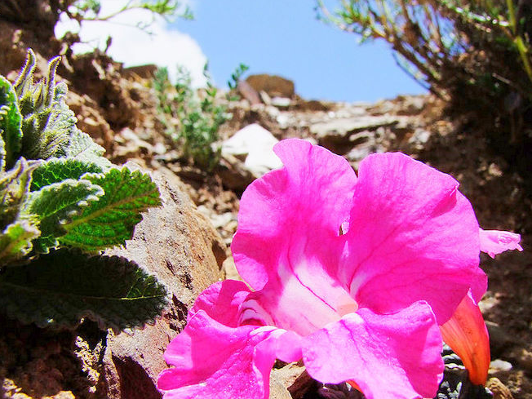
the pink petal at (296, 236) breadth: 0.021 metres.
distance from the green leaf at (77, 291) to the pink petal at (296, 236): 0.044 metres.
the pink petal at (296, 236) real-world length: 0.038 metres.
